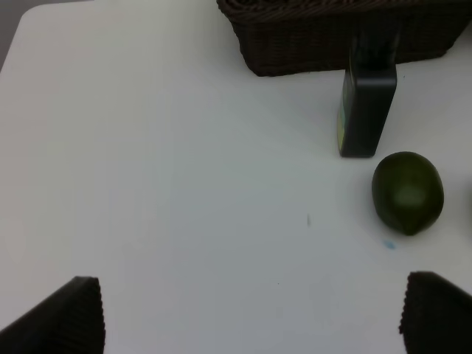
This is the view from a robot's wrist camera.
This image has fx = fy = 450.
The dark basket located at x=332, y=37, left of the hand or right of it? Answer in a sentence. Aligning the TCP with the dark basket requires a shift to the right.
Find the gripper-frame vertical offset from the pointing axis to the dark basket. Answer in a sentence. Viewed through the wrist-mounted camera, the dark basket is displaced vertically from the gripper's boresight by 1 inch up.
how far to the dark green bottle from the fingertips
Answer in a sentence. From the fingertips, the distance to the dark green bottle comes to 12 inches.
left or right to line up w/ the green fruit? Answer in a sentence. Horizontally, the green fruit is offset from the gripper to the right.
